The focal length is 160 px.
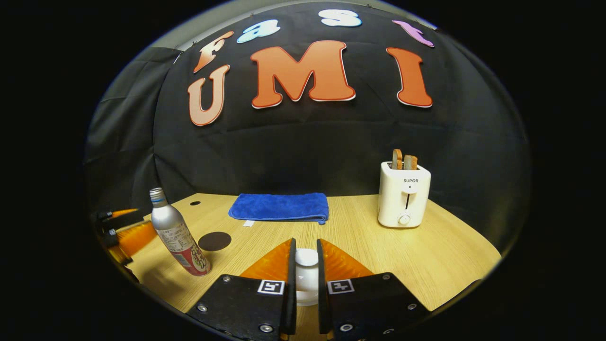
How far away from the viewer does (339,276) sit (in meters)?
0.077

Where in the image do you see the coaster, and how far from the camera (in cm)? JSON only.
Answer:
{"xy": [214, 241], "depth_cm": 29.3}

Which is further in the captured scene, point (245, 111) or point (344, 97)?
point (245, 111)

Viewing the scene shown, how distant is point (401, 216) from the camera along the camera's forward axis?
0.281 metres

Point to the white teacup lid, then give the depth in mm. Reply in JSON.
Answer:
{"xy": [307, 257], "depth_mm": 111}

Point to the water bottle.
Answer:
(177, 232)

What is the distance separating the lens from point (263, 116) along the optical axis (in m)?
0.494

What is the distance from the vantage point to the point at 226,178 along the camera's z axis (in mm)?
616

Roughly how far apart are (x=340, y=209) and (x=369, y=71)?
0.538m

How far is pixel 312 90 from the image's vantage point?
429 millimetres

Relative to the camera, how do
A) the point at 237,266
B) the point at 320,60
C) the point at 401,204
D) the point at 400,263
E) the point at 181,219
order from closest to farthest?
the point at 181,219
the point at 400,263
the point at 237,266
the point at 401,204
the point at 320,60

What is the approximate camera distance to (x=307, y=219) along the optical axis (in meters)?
0.406

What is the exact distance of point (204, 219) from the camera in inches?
15.78

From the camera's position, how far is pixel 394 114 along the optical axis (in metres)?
0.404

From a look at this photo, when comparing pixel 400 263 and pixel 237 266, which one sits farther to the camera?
pixel 237 266

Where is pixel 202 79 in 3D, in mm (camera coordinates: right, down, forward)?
(-480, -516, 453)

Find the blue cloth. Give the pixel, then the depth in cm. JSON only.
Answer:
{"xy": [279, 207], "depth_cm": 47.0}

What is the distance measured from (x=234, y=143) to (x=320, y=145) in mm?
342

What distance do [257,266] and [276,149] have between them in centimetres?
48.3

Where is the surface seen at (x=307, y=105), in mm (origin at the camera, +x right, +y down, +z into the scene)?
(13, -260, 455)

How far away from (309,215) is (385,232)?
210 mm

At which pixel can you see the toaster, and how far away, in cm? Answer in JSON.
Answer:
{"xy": [404, 195], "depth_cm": 27.8}
